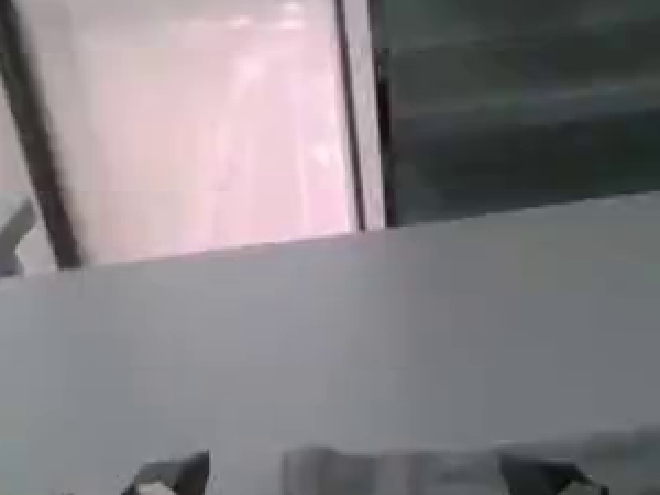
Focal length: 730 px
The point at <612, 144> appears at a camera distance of 1.383 m.
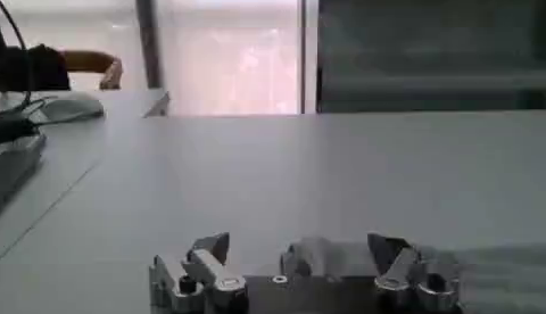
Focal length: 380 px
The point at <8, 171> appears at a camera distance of 0.444 m.
